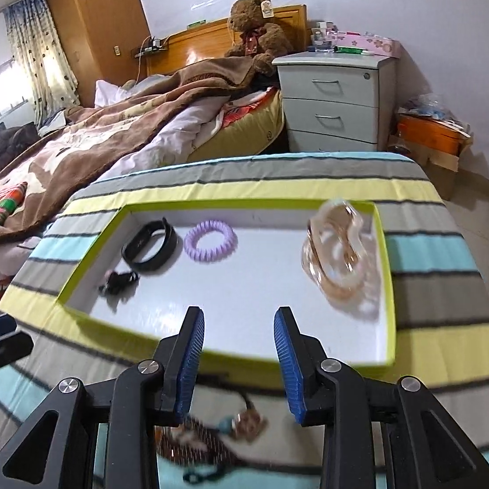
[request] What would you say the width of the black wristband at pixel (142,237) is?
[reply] About 0.06 m, judging by the image.
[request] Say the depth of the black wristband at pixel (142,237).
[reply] About 0.28 m from the camera.
